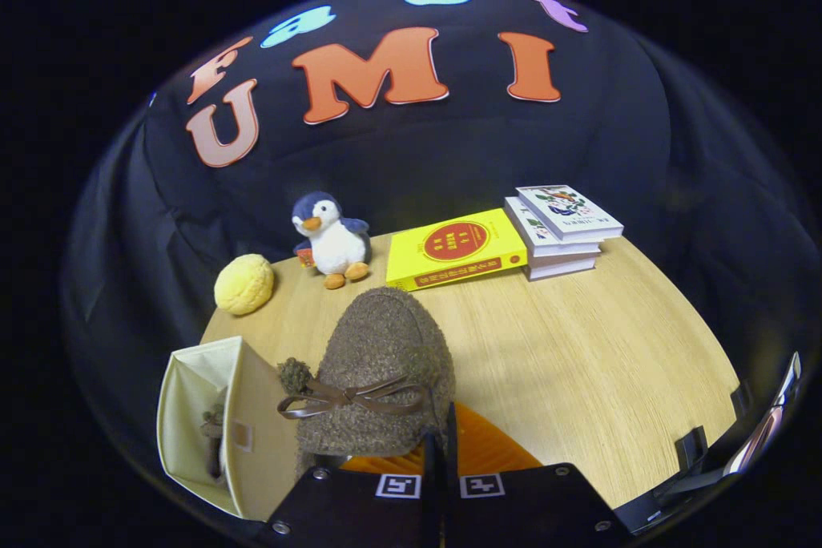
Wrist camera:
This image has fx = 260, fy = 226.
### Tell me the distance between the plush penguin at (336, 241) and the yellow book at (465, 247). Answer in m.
0.267

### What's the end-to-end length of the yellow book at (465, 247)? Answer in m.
0.267

